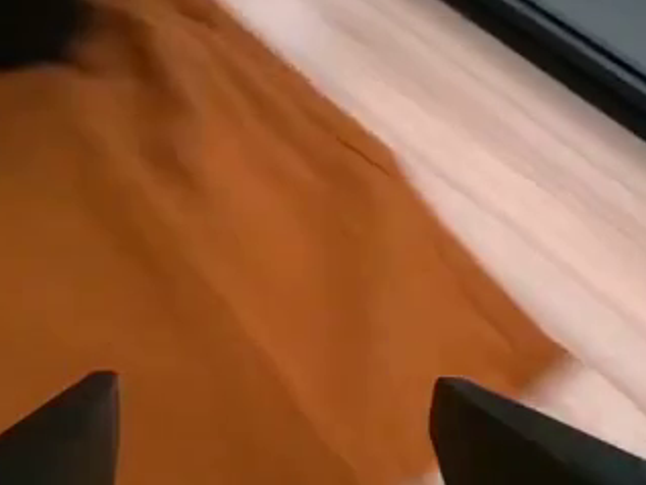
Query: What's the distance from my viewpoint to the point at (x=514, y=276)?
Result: about 11.4 inches
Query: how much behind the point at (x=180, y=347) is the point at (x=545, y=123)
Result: about 5.0 inches
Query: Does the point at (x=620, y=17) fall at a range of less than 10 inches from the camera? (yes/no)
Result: no
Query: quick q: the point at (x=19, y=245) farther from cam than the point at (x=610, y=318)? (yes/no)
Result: no
